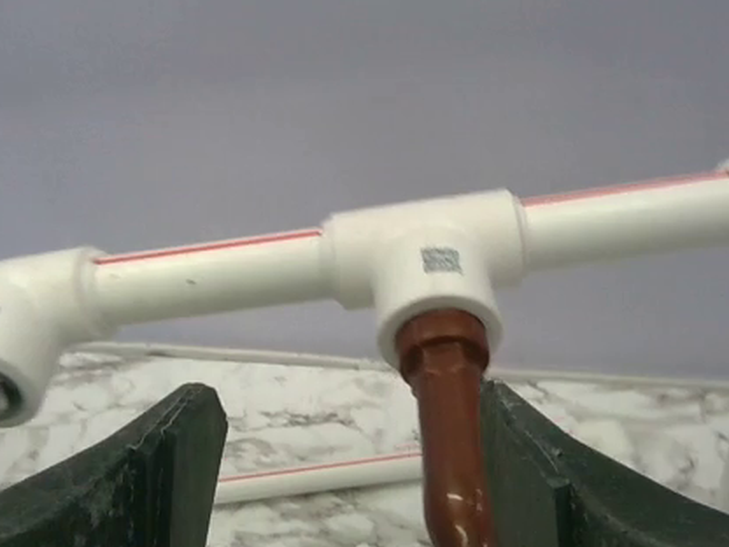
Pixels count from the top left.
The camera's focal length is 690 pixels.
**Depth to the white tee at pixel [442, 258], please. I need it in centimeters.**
roughly 20.3 cm

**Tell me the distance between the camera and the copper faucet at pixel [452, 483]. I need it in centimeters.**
roughly 16.0 cm

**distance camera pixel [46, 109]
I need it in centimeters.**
roughly 65.4 cm

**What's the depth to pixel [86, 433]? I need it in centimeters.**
roughly 72.2 cm

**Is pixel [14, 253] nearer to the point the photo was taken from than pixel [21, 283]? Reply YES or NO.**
NO

